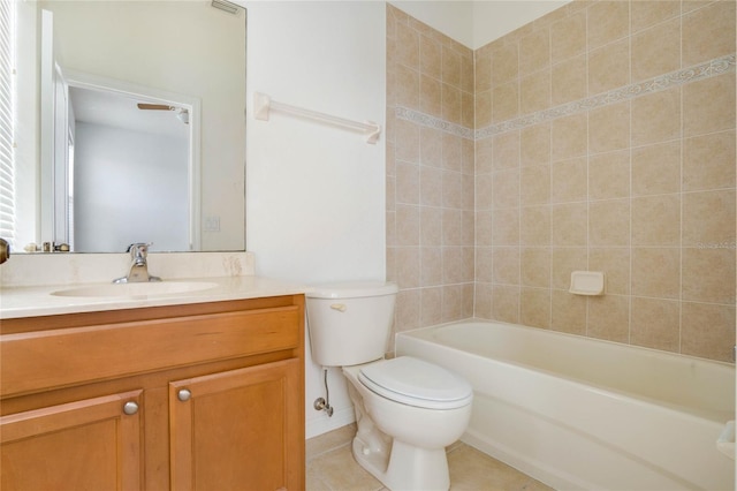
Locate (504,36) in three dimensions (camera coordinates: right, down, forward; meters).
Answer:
(0.88, -1.35, 2.35)

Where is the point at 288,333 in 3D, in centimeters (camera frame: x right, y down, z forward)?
(-24, 27, 111)

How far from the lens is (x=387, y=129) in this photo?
2043 millimetres

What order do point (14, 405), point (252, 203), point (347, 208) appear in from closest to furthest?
point (14, 405), point (252, 203), point (347, 208)

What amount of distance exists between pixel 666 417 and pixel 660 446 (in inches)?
3.8

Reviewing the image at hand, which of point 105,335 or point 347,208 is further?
point 347,208

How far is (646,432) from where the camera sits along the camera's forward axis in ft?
3.88

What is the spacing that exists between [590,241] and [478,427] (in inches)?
44.6

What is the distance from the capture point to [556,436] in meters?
1.43

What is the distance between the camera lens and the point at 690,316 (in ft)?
5.37

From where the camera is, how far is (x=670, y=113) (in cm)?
168

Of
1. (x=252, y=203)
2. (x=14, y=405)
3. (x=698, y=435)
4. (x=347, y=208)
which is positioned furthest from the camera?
(x=347, y=208)

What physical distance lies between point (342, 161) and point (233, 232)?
67 centimetres

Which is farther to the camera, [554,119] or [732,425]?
[554,119]

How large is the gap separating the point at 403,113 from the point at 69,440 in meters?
1.97

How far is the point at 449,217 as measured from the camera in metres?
2.35

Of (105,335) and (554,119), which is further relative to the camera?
(554,119)

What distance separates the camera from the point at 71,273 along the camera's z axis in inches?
47.3

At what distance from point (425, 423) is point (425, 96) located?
1.80m

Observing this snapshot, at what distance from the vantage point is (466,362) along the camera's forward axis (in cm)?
171

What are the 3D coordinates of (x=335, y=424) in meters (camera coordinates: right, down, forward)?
(-0.16, 0.88, 1.79)

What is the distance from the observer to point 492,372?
1.61 m

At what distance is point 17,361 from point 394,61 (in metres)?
2.04
